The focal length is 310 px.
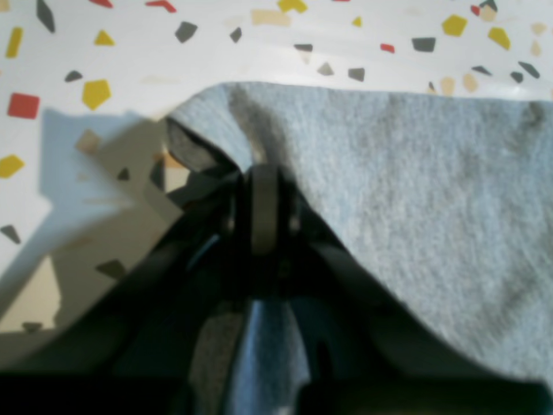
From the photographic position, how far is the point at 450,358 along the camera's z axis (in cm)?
5.5

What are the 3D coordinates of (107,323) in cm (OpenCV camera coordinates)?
(-3.1, 2.1, 5.6)

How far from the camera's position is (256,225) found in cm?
9.7

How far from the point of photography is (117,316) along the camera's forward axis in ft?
0.19

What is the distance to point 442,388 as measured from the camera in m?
0.04

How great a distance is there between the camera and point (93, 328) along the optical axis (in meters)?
0.06

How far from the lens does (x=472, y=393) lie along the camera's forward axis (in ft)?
0.14

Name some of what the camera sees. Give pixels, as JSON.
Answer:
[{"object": "T-shirt", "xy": [428, 201]}]

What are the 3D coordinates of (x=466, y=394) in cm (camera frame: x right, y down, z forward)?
(2.4, 2.4, 4.1)

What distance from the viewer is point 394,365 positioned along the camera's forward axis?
0.05 m

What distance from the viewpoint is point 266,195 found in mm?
99
